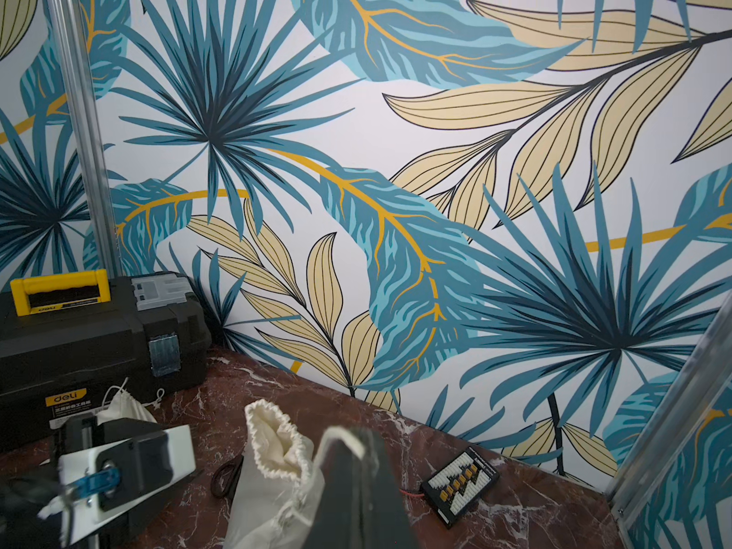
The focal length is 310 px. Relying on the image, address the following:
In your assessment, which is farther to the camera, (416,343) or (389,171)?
(416,343)

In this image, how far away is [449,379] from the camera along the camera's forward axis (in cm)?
64.4

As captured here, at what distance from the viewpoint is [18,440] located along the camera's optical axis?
1.594 feet

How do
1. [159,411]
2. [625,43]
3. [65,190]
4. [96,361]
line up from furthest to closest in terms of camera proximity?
[65,190]
[159,411]
[96,361]
[625,43]

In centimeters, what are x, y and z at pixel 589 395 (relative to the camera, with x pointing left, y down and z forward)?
(-40.7, 20.7, 57.8)

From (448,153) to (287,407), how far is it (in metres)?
0.559

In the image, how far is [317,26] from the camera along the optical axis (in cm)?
49.8

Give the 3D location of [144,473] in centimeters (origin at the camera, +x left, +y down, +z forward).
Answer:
(14.1, 11.8, 19.3)

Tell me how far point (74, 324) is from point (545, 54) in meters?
0.826

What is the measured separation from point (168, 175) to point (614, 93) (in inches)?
32.13

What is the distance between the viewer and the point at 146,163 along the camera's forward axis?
2.195ft

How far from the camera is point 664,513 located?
0.535 metres

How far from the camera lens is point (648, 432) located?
559 millimetres

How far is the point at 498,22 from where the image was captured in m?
0.439

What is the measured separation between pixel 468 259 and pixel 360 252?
0.203 meters

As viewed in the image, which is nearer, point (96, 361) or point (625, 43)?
point (625, 43)

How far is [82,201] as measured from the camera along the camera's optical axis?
2.289ft

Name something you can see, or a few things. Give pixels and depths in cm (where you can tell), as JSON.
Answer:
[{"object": "white drawstring", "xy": [342, 434]}, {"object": "black toolbox", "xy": [68, 342], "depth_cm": 47.9}]
